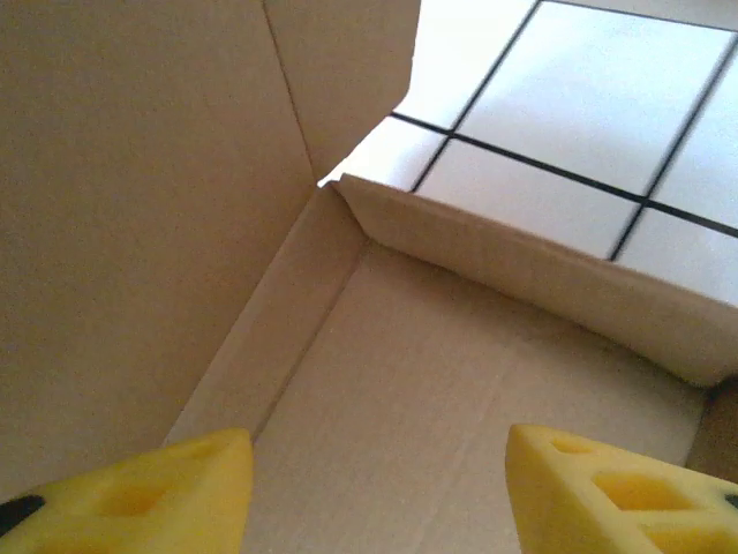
<question>Quick one: depth of the spot at pixel (607, 178)?</question>
<answer>around 20.8 centimeters</answer>
<question>Locate the box floor with one point.</question>
<answer>(461, 369)</answer>
<question>Please tell me the depth of the spot at pixel (670, 232) as seen from the camera.</question>
<answer>around 19.1 centimeters</answer>
